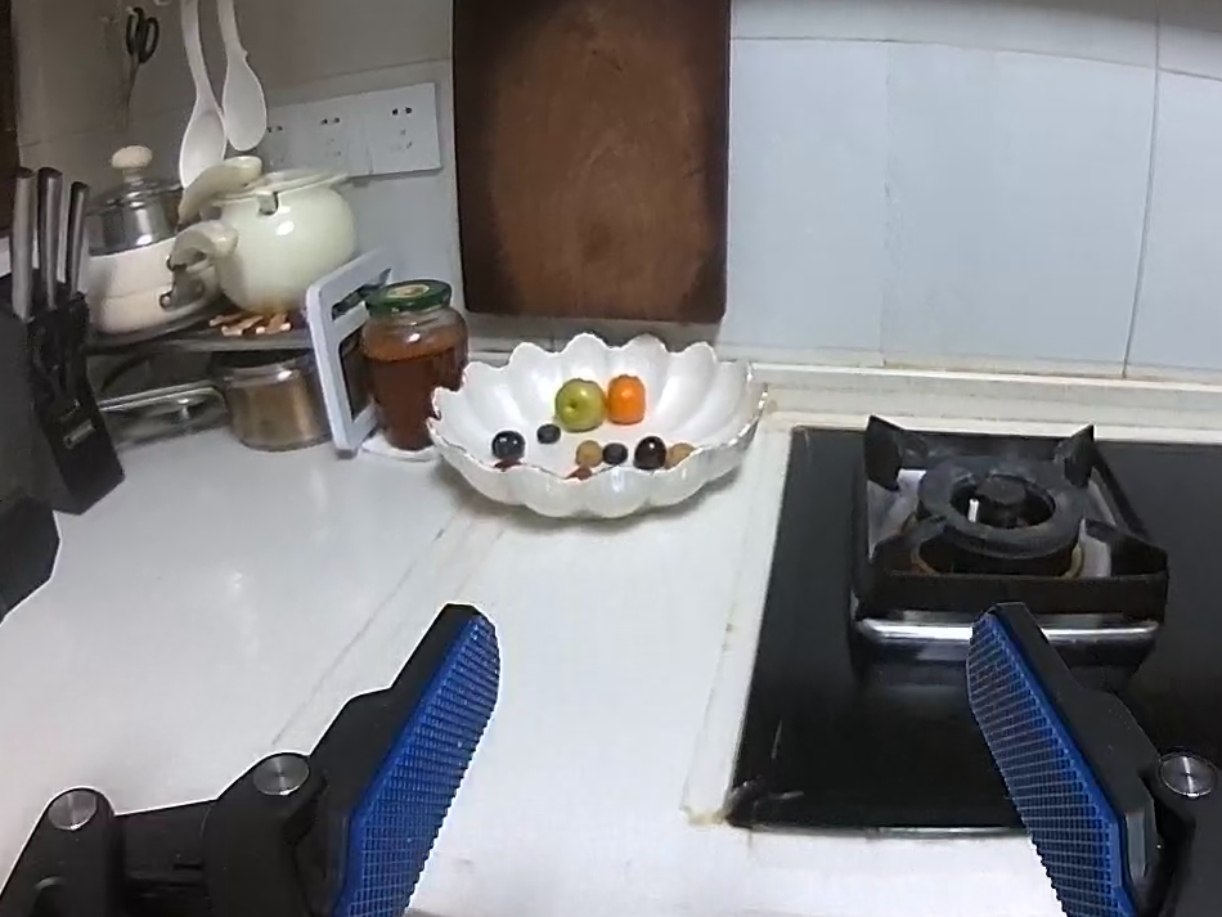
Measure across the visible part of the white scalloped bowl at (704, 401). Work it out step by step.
Physical size ≈ 27.2 cm
Opposite edges: (431, 425), (755, 425)
Apparent size = 755 − 431 = 324 px
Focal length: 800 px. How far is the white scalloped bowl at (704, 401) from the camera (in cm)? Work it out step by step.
Distance from the camera = focal length × physical size / apparent size = 800 × 27.2 / 324 = 67.2 cm
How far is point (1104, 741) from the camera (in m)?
0.079
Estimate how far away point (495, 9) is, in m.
0.655
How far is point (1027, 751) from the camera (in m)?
0.089
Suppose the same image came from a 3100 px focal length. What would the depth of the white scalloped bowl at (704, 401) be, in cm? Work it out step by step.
Distance from the camera = focal length × physical size / apparent size = 3100 × 27.2 / 324 = 260.2 cm
